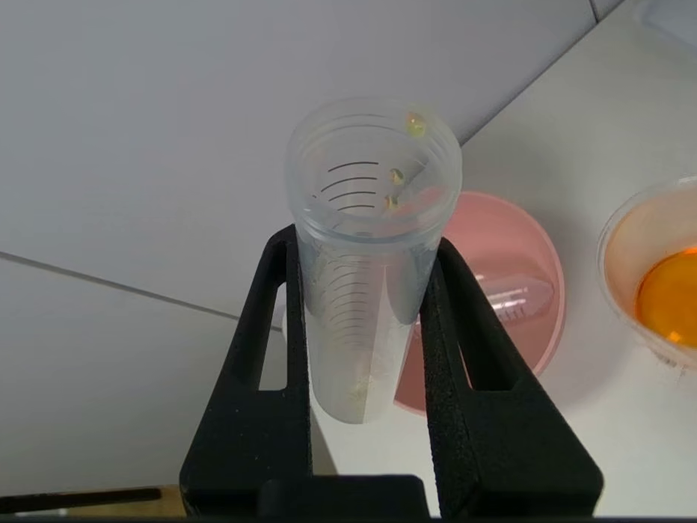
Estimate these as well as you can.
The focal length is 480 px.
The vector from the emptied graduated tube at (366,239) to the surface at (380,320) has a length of 1 inch.
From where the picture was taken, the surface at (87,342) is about 16 inches away.
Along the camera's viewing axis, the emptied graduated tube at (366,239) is 4 inches out.
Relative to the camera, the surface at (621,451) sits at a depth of 12 inches.
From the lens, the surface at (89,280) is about 14 inches away.
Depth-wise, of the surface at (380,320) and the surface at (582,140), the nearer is the surface at (380,320).
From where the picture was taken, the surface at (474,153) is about 17 inches away.
